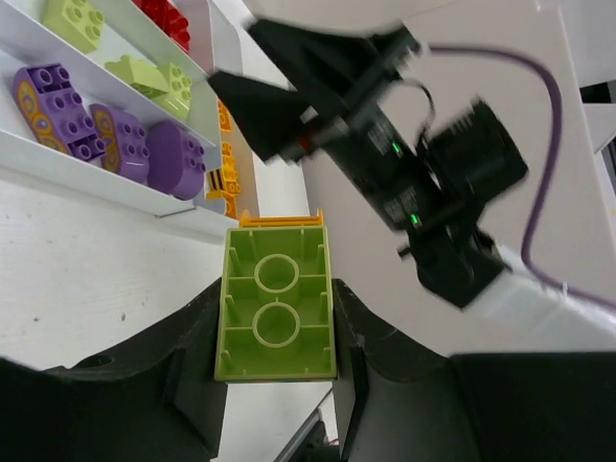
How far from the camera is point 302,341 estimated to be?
11.9 cm

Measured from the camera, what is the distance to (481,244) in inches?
14.35

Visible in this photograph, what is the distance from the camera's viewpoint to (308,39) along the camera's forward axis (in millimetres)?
269

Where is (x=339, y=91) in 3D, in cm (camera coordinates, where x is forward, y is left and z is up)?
(28.0, -2.1, 9.5)

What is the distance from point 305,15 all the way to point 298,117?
544 millimetres

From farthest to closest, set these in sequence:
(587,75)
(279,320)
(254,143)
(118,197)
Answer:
(587,75) → (254,143) → (118,197) → (279,320)

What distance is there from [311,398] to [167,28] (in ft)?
1.808

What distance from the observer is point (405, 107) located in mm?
853

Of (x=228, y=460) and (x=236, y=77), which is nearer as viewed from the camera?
(x=236, y=77)

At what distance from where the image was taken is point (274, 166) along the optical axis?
69.8cm

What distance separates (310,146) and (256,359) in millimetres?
226

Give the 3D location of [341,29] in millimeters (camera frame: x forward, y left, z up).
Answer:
(860, -70, 420)

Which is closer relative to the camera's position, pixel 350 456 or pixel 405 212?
pixel 350 456

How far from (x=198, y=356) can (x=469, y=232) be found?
0.294m

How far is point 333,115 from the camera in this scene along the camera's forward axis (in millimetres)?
274

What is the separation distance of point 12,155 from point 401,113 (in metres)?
0.753

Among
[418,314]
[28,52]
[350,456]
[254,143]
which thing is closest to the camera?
[350,456]

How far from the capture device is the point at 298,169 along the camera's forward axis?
0.831 metres

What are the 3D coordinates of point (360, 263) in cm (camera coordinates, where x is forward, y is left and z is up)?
(86.0, -10.9, -6.9)

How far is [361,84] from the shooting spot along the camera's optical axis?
0.900 ft

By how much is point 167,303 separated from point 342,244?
55.6 cm

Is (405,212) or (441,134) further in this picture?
(405,212)

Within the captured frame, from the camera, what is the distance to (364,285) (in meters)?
0.856
